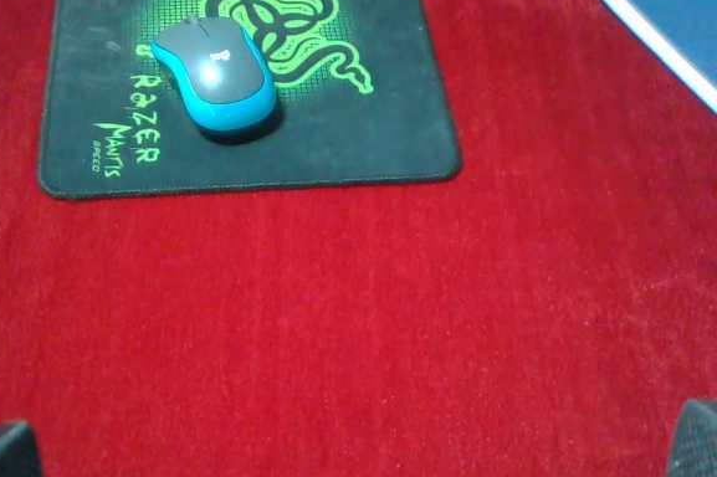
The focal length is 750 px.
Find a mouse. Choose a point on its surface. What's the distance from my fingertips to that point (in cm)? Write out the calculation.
Where the fingertips would meet: at (347, 466), depth ≈ 12.4 cm
Mouse: at (216, 73), depth ≈ 43.0 cm
Ahead = object depth − fingertip depth = 43.0 − 12.4 = 30.6 cm
Right of the fingertips ≈ -6.6 cm
Down from the fingertips ≈ -14.9 cm
Straight-line distance = √(ahead² + right² + down²) = √(30.6² + (-6.6)² + (-14.9)²) = 34.7 cm
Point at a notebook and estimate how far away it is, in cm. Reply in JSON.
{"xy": [674, 22], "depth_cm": 49.3}
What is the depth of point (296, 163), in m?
0.443
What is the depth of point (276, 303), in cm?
39.4
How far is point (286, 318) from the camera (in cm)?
38.9
